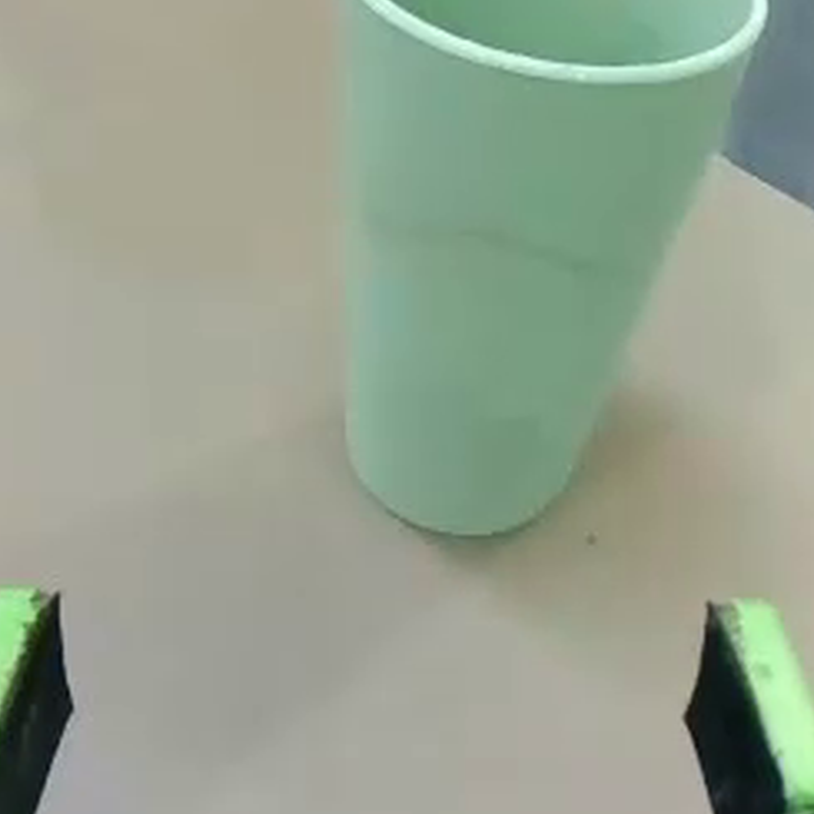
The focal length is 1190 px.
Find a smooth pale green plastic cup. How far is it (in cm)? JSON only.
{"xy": [543, 197], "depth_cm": 23.0}
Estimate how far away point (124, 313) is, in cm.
37.2
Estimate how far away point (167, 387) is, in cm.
35.2
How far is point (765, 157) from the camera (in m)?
1.801
